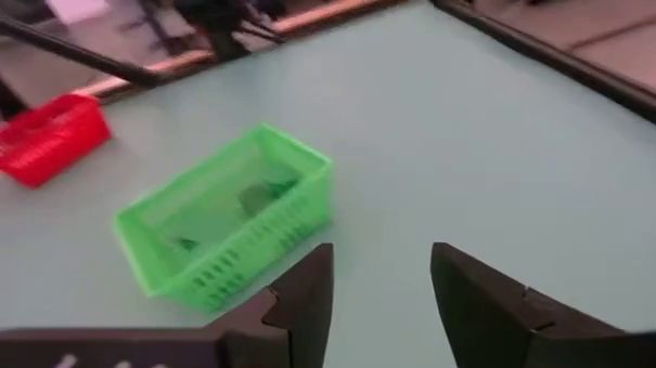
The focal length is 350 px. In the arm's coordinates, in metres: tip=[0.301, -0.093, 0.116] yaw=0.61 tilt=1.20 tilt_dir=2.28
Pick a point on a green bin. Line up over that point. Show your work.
Green bin: pixel (218, 225)
Where the gripper would land: below the picture
Error right in the picture ~ -0.154 m
Error up in the picture ~ 0.139 m
Picture right, in the arm's axes = (cos(yaw), sin(yaw)) = (cos(0.61), sin(0.61)) = (0.820, 0.573)
Picture up, in the arm's axes = (-sin(yaw), cos(yaw)) = (-0.573, 0.820)
Move = error right * picture right + error up * picture up = -0.154 * (0.820, 0.573) + 0.139 * (-0.573, 0.820) = (-0.206, 0.026) m
New position = tip + move = (0.301, -0.093) + (-0.206, 0.026) = (0.095, -0.067) m
Distance to move = sqrt((-0.206)**2 + 0.026**2) = 0.208 m
Lined up to begin with (within 0.02 m)? 0.208 >= 0.02, so no
